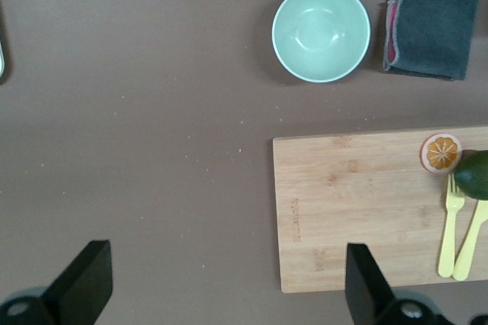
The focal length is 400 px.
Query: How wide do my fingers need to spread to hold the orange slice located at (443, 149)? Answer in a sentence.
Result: Side to side, the width of the orange slice located at (443, 149) is about 56 millimetres.
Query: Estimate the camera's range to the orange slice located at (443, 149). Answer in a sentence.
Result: From the lens, the orange slice located at (443, 149) is about 551 millimetres away.
